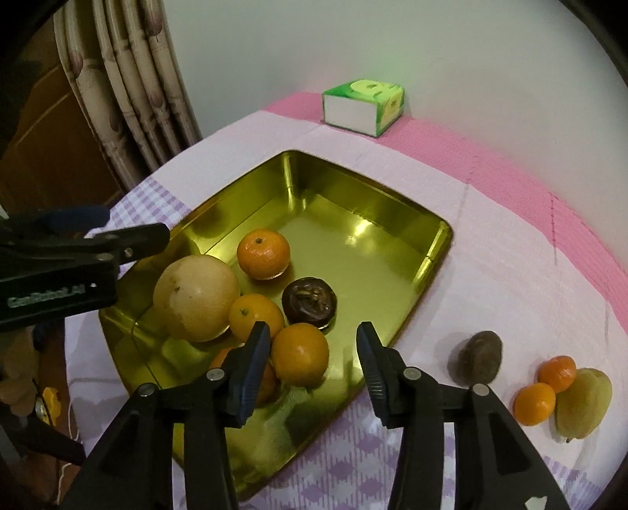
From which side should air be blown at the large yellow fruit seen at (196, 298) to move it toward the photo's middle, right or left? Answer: left
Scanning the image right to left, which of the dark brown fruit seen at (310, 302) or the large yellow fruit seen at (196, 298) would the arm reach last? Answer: the large yellow fruit
